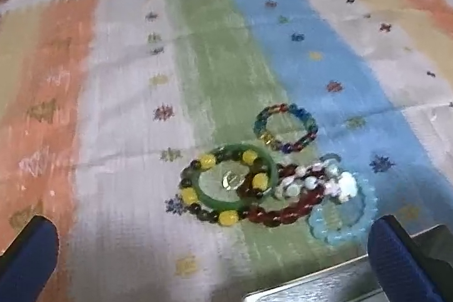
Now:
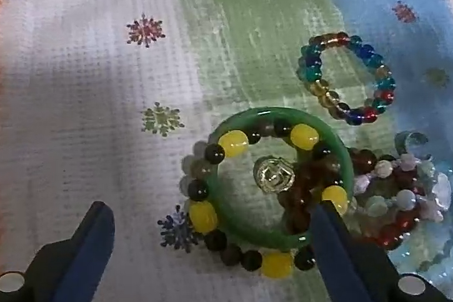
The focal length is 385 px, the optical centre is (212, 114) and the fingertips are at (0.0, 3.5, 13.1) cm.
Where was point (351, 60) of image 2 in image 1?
[290, 119]
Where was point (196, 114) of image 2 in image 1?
[190, 151]
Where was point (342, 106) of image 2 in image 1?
[278, 143]
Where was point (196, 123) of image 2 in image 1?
[190, 155]
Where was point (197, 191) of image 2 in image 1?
[185, 183]
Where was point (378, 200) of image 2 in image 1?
[294, 187]
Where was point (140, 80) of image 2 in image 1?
[160, 137]
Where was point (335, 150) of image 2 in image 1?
[266, 161]
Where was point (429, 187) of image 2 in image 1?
[333, 179]
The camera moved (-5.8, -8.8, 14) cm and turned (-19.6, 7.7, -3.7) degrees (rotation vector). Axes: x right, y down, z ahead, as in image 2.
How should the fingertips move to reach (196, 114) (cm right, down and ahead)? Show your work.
Same point in image 1: (190, 151)
Lens distortion: small
Without the rotation = (190, 151) rotated by (19.6, -7.7, 3.7) degrees = (138, 13)
Disparity in y = 13 - 114 = -101 px
Pixels from centre = 13 - 114 = -101 px
Depth = (focal length · move down - pixels from centre · move ahead) / disparity = (385 · (-8.8) - (-101) · 14) / (-101) = (-3388 - (-1414)) / (-101) = -1974 / (-101) = 19.5 cm
Right of the camera = (x - centre x) · depth / focal length = (196 - 212) · 19.5 / 385 = -0.8 cm
Down from the camera = (y - centre y) · depth / focal length = (114 - 114) · 19.5 / 385 = 0.0 cm
From the fingertips = (right, down, depth) - fingertips = (-0.8, 0.0, 19.5) - (0.0, 3.5, 13.1) = (-0.8, -3.5, 6.4) cm
Would the fingertips close on that exact spot? no
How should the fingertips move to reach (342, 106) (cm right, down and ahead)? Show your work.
Same point in image 1: (278, 143)
Lens distortion: small
Without the rotation = (278, 143) rotated by (19.6, -7.7, 3.7) degrees = (229, 12)
Disparity in x = 229 - 342 = -113 px
Pixels from centre = 229 - 212 = 17 px
Depth = (focal length · move right - pixels from centre · move ahead) / disparity = (385 · (-5.8) - 17 · 14) / (-113) = (-2233 - 238) / (-113) = -2471 / (-113) = 21.9 cm
Right of the camera ≈ 7.7 cm
Down from the camera ≈ -0.4 cm
From the fingertips = (right, down, depth) - fingertips = (7.7, -0.4, 21.9) - (0.0, 3.5, 13.1) = (7.7, -3.9, 8.8) cm
Would the fingertips close on that exact spot? no
